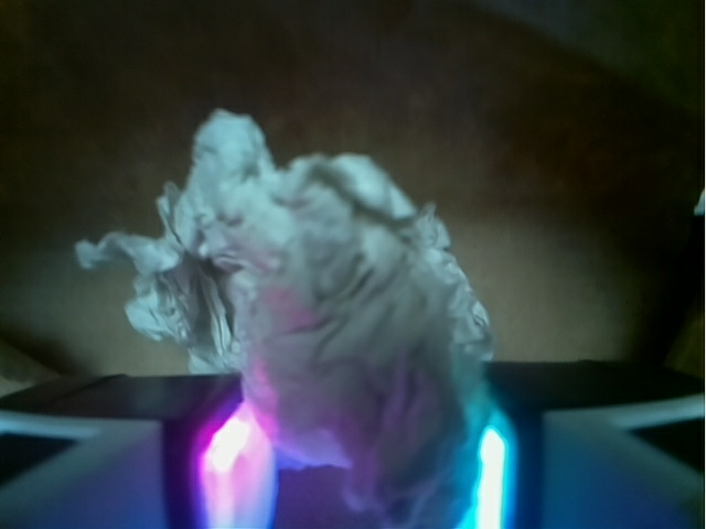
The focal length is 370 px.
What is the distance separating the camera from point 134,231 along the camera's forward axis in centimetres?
7.7

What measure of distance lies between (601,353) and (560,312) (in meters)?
0.015

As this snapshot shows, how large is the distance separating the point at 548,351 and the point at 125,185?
10.3cm

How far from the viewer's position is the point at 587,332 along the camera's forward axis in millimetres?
86

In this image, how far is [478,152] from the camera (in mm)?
79

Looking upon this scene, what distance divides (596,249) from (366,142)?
62 mm

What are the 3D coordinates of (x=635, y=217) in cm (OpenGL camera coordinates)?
(7.4, 1.3, -8.5)

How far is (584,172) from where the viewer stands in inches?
3.18

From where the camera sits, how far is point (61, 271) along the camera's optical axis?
7.8 cm

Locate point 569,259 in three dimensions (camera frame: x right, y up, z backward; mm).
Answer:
(57, 3, -86)

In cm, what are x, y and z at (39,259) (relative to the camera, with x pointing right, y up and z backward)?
(-6.7, 0.2, -7.8)

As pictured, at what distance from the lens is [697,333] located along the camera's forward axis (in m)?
0.082

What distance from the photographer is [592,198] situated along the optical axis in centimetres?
8.3

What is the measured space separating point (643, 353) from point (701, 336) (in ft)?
0.051

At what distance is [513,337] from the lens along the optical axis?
0.279ft

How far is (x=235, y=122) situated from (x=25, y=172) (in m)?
0.046

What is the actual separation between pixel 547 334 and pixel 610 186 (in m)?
0.038

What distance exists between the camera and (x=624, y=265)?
8.7 cm
